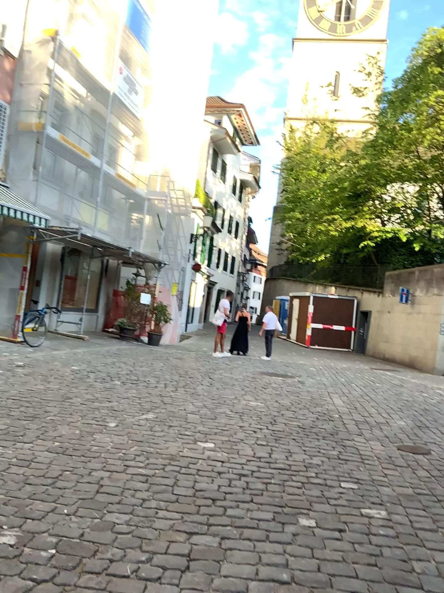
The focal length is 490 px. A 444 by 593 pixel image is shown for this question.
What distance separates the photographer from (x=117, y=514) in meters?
2.74

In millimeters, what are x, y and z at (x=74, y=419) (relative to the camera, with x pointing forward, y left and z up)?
(4441, 1326, -1163)

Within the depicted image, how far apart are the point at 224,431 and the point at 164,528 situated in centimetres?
216

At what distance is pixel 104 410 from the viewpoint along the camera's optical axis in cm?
480

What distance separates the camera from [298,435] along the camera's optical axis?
16.2ft

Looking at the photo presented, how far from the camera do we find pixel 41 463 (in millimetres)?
3451

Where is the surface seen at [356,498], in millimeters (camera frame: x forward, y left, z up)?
(3256, -892, -1372)

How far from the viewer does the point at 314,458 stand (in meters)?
4.13

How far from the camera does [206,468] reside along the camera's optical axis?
362cm

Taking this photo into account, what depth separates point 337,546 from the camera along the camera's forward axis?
2568mm

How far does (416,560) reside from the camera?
2508 millimetres

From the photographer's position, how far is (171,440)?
13.8ft

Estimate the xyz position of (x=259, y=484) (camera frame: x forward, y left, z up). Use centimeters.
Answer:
(337, -26, -133)

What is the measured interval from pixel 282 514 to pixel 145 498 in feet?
2.69
